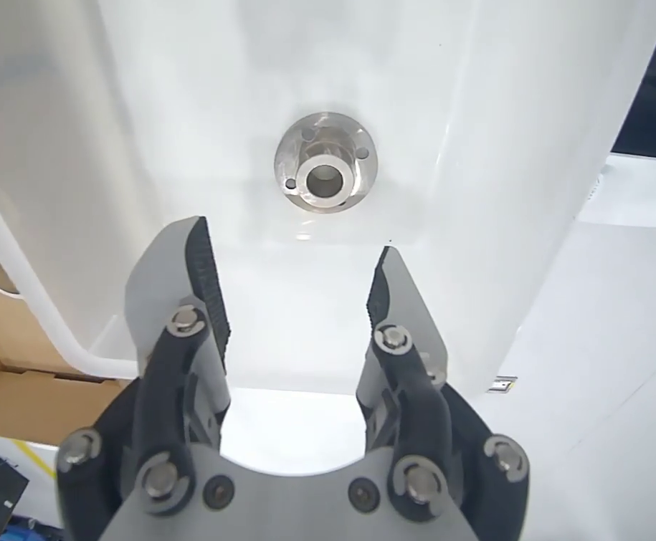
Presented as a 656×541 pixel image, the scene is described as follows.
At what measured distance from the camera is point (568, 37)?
136 mm

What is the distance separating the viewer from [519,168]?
0.556 ft

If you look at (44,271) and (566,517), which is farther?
(566,517)

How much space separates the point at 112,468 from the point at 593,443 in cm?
276.4

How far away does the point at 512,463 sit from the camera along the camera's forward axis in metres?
0.073

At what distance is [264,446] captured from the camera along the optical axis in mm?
428

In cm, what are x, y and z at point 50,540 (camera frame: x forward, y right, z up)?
(375.5, -340.4, -337.3)

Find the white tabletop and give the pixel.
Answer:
(166, 50)

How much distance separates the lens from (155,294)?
0.090 metres

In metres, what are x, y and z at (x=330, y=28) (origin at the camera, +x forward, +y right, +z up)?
(0.148, 0.002, 0.110)

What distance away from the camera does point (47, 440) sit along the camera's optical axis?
0.301 m

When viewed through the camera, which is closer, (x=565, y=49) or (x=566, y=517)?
(x=565, y=49)

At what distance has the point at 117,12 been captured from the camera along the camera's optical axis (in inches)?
5.48

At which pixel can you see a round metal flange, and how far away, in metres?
(326, 173), 0.178 metres

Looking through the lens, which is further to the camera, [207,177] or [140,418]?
[207,177]

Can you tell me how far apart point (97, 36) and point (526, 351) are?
1.741 metres

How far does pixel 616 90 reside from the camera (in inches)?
4.62

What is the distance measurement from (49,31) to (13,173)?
8.2 cm

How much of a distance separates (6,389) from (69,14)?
0.380 meters
